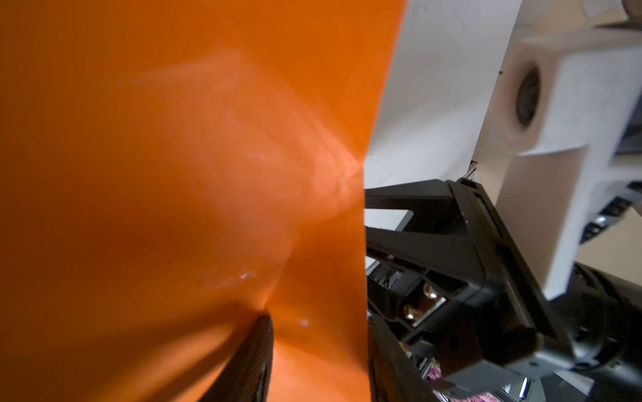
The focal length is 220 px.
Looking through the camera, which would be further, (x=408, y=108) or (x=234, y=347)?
(x=408, y=108)

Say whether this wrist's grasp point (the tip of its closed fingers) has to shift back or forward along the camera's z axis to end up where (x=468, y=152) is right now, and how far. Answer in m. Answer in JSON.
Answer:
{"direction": "forward", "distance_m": 0.366}

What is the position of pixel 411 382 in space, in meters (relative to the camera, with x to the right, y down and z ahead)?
(0.025, 0.046, 0.060)

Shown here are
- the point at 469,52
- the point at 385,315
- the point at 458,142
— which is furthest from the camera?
the point at 458,142

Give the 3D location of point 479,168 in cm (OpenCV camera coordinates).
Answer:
(39.2, -7.4, 55.1)

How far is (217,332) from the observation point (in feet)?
0.286

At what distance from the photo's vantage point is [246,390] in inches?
2.51

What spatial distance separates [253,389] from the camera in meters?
0.071

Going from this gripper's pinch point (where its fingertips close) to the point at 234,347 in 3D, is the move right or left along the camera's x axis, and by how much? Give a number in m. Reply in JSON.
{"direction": "left", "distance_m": 0.033}

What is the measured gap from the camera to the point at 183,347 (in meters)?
0.085

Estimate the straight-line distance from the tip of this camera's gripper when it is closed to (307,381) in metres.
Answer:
0.023

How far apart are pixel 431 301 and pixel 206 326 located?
0.110 meters

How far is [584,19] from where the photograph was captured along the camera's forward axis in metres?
0.354

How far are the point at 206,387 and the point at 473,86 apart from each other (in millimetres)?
444

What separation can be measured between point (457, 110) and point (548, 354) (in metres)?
0.334

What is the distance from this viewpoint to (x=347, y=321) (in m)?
0.088

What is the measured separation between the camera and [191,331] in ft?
0.282

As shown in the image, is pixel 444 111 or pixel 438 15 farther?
pixel 444 111

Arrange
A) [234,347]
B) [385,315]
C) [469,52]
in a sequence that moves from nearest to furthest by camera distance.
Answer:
[234,347], [385,315], [469,52]

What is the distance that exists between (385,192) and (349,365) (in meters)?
0.086

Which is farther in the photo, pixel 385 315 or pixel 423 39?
pixel 423 39

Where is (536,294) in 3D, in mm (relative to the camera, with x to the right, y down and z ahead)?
(90, 37, 93)

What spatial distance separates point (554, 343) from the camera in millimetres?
85

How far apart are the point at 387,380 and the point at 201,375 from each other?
68 mm

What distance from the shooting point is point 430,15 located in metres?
0.210

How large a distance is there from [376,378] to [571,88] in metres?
0.107

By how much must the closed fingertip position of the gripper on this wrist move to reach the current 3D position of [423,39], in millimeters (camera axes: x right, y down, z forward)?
(100, -196, 121)
